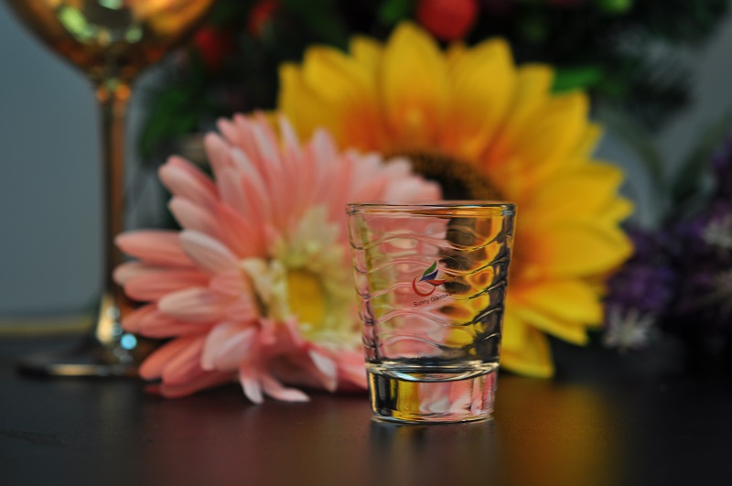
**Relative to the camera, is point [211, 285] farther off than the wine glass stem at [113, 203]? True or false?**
false

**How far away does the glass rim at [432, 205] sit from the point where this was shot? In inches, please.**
16.8 inches

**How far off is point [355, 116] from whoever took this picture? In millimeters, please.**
567 millimeters

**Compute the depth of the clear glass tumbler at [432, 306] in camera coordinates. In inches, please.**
16.9 inches

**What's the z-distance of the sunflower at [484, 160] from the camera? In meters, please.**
0.569 meters

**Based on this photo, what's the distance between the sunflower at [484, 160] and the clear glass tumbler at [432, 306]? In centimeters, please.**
14.9 centimeters

